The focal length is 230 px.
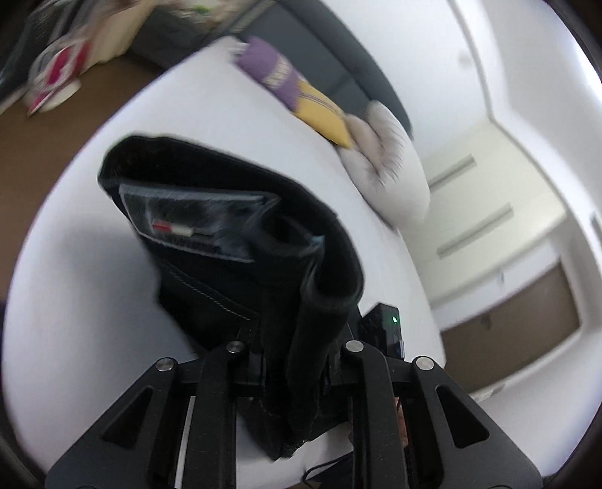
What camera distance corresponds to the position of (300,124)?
103.4 cm

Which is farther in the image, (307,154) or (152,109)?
(307,154)

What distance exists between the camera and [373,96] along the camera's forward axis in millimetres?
1893

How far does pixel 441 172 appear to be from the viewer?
2.471 metres

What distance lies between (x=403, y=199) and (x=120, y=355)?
4.843 feet

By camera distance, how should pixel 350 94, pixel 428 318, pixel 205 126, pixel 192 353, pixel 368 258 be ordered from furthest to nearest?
pixel 350 94, pixel 428 318, pixel 368 258, pixel 205 126, pixel 192 353

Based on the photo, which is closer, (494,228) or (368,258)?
(368,258)

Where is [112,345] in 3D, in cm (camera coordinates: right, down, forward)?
(-16.6, 9.1, 14.3)

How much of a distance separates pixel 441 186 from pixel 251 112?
2.704 metres

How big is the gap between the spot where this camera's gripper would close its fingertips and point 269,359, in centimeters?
5.6

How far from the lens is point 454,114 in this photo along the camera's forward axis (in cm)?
205.5

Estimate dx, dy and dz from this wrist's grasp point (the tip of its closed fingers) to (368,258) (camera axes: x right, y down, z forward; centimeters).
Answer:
(24.6, 1.4, 63.6)

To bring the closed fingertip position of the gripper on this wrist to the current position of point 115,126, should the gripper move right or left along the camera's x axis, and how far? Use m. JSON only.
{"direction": "left", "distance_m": 0.278}

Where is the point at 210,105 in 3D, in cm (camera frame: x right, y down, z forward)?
(-21.3, -34.0, 46.5)

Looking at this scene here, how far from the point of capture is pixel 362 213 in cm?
101.7

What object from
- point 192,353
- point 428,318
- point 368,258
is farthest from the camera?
point 428,318

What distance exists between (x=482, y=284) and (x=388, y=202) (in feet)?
6.782

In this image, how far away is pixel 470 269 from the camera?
85.77 inches

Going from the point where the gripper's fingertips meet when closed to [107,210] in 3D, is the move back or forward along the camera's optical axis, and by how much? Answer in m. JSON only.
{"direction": "forward", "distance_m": 0.065}

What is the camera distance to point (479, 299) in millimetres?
2184

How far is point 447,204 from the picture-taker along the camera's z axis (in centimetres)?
239.7

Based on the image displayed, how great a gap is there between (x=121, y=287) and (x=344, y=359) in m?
0.216

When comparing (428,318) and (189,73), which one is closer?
(189,73)

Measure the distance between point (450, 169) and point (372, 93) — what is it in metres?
1.428

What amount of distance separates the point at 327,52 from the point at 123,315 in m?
2.233

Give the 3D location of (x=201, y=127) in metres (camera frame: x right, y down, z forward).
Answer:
(-0.192, -0.235, 0.395)

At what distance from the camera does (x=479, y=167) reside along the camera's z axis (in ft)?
6.980
